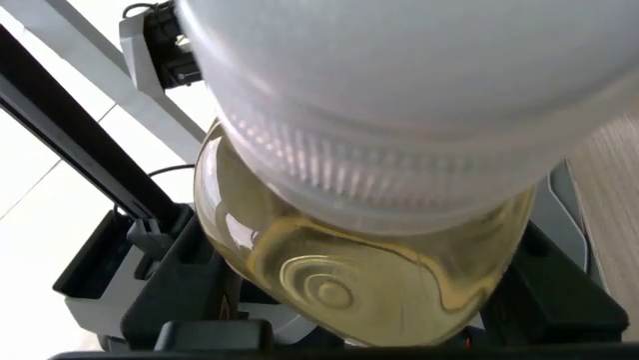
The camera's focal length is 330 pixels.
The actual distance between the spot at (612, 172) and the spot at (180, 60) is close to 0.550 m.
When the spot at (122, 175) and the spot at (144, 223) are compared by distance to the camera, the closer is the spot at (122, 175).
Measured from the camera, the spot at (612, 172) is 0.342 m away.
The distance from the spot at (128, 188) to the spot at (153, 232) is 0.067 m.
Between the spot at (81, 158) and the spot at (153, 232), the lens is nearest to the spot at (81, 158).
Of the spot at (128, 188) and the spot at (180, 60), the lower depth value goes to the spot at (128, 188).
